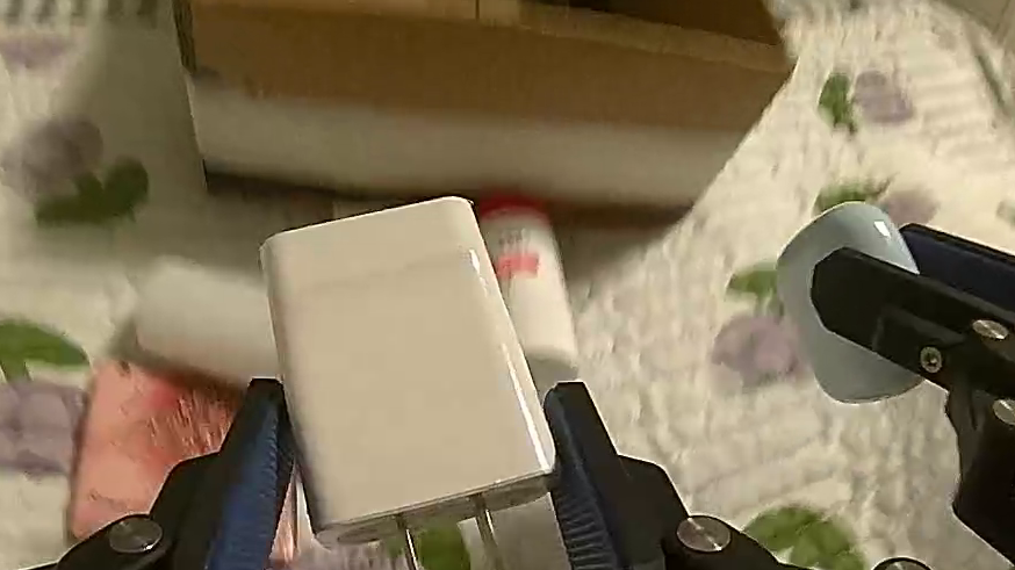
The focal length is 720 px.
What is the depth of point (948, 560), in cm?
17.1
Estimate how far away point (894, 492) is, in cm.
20.7
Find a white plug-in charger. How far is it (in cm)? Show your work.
Location: (402, 363)
Edge pixels: (287, 403), (523, 352)
Span in pixels = sqrt((523 - 287)**2 + (403 - 352)**2) = 241 px
True span ~ 3.7 cm
Depth = focal length * true span / span in pixels = 720 * 3.7 / 241 = 11.1 cm
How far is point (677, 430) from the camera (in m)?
0.239
